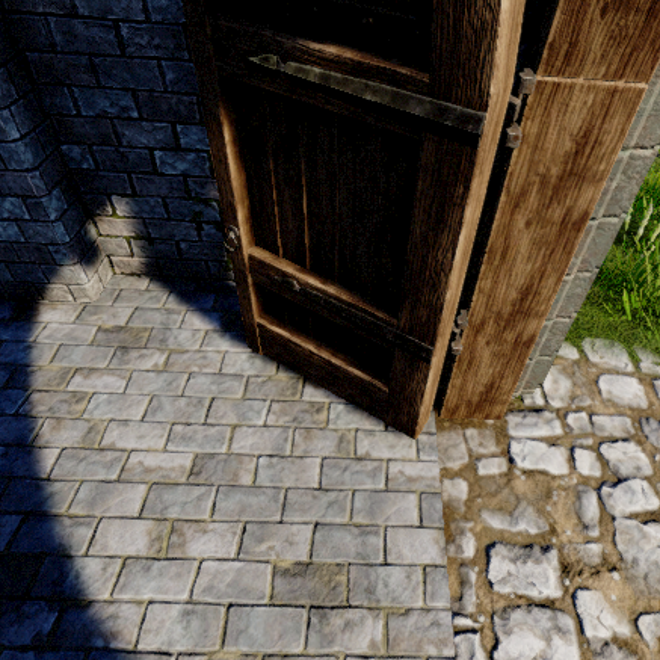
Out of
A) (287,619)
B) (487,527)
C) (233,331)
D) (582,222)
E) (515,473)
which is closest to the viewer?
(582,222)

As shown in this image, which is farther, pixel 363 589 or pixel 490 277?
pixel 363 589

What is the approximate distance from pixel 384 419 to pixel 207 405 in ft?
3.70

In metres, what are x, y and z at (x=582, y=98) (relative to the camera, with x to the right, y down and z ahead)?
(0.89, -0.82, 1.55)

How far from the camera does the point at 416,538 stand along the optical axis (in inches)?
105

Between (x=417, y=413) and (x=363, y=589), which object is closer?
(x=363, y=589)

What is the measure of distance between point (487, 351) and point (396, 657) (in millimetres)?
1499

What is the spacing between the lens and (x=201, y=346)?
356 centimetres

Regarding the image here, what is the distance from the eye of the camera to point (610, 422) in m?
3.10

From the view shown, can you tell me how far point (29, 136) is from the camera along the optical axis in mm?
2932

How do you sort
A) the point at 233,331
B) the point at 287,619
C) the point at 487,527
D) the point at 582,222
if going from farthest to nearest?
the point at 233,331
the point at 487,527
the point at 287,619
the point at 582,222

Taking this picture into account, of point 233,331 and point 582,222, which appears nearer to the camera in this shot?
point 582,222

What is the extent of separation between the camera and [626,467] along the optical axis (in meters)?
2.90

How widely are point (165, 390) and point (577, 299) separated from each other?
2605 mm

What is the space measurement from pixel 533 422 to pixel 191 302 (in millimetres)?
2629

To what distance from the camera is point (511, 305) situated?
7.70 ft

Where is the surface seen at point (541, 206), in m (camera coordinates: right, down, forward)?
(0.89, -0.52, 1.89)

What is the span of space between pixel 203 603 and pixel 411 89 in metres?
2.48

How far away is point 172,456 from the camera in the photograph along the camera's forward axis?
9.94 ft

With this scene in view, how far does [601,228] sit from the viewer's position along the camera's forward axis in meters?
2.19

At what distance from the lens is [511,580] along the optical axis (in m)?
2.55

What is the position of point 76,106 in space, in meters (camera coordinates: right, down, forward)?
(-1.51, -1.36, 2.96)

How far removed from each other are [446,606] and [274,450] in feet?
4.04
